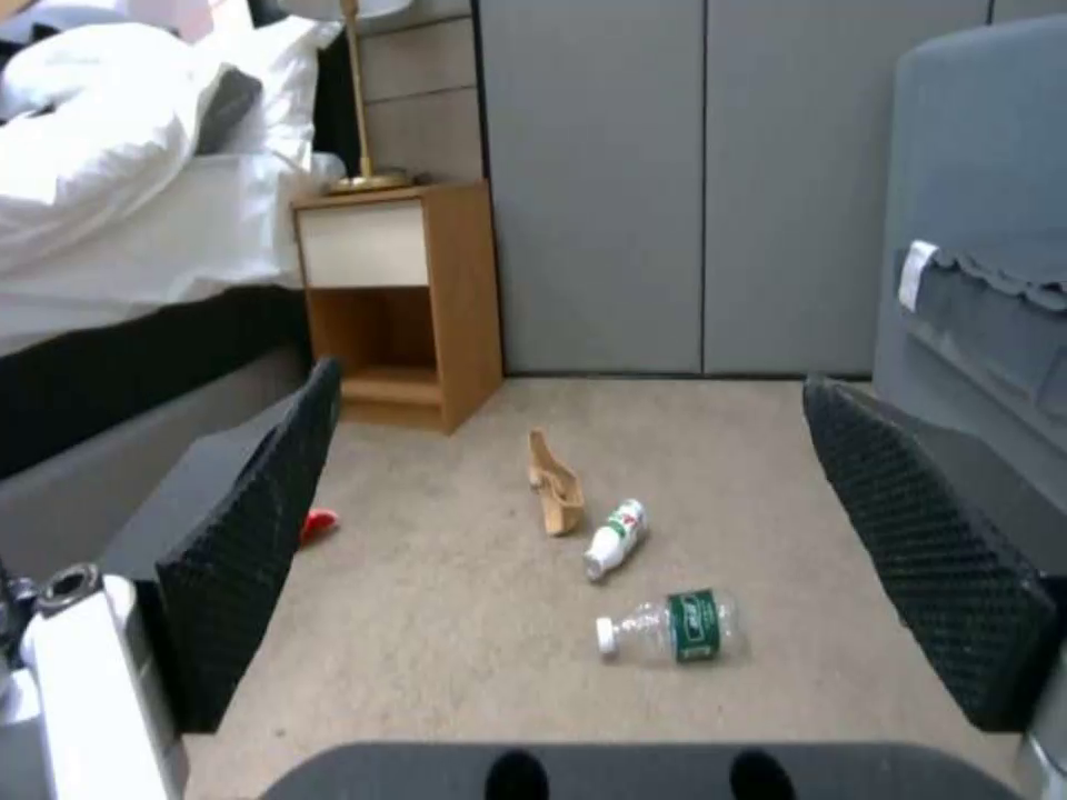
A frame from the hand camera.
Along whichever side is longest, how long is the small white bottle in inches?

Maybe 5.2 inches.

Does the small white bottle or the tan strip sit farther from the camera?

Farther: the tan strip

